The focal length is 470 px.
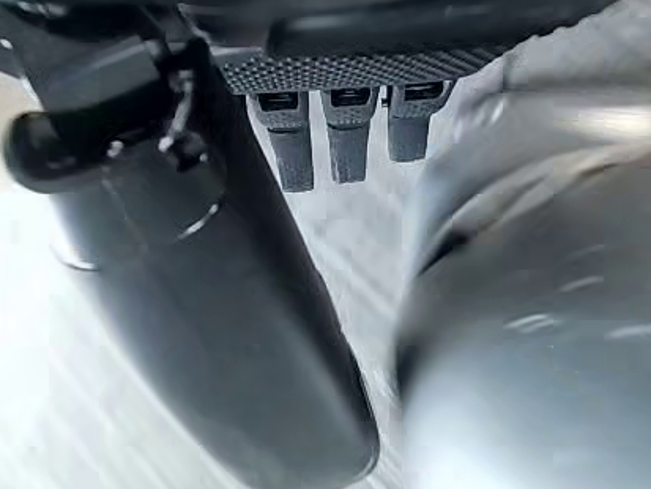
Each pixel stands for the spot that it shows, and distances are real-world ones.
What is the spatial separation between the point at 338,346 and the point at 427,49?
0.057 m

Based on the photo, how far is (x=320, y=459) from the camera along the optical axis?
0.100 m

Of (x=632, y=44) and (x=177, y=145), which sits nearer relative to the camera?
(x=177, y=145)

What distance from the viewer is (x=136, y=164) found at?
0.200 feet

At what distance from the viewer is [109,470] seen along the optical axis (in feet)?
2.635

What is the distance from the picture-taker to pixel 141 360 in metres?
0.079

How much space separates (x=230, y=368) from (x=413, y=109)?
0.086m

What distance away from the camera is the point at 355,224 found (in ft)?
2.166

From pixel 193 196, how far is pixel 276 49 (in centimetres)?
2.3

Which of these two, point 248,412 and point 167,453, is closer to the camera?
point 248,412

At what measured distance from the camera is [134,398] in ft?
2.561

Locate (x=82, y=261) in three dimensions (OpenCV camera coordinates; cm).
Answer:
(-3.5, 0.2, 6.8)

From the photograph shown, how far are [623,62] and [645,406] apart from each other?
52.5 cm

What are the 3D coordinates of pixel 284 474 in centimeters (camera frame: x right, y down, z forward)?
(-0.9, 4.8, 10.0)

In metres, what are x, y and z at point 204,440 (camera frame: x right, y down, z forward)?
(-0.024, 0.039, 0.093)

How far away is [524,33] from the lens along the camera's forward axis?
0.061 meters

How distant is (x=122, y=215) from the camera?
6.4 centimetres

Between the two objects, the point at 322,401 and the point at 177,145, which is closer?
the point at 177,145

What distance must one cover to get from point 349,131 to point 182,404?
103mm

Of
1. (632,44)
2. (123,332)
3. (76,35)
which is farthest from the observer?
(632,44)

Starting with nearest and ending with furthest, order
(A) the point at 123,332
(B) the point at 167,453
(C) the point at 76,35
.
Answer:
(C) the point at 76,35 < (A) the point at 123,332 < (B) the point at 167,453

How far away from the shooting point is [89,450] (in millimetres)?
813

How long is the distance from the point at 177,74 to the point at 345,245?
61.2cm
